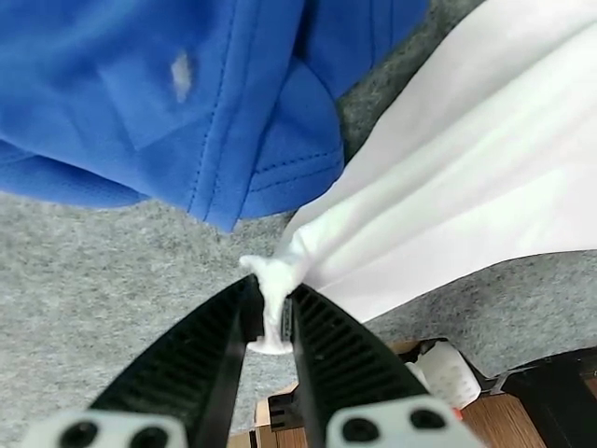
Check whether the spot at pixel (578, 123) lies at a greater depth than the spot at pixel (542, 218).
No.

What's the depth of the spot at pixel (421, 72) in this frame?
Approx. 0.136 meters.

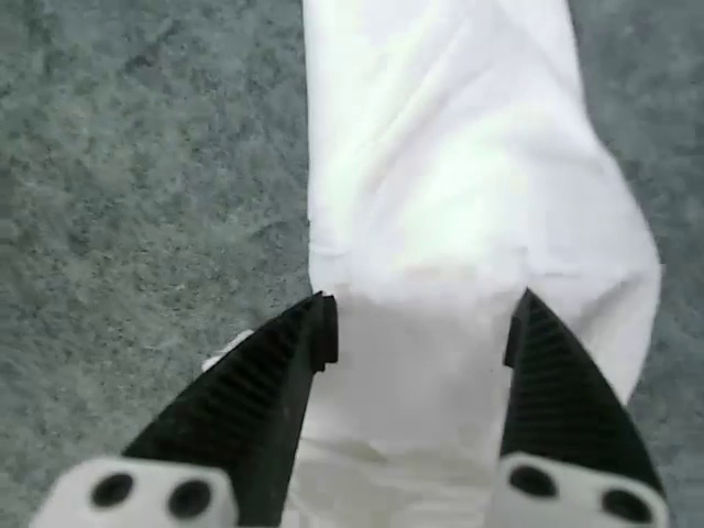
What's the depth of the spot at pixel (451, 267) in this frame?
Approx. 0.143 meters.

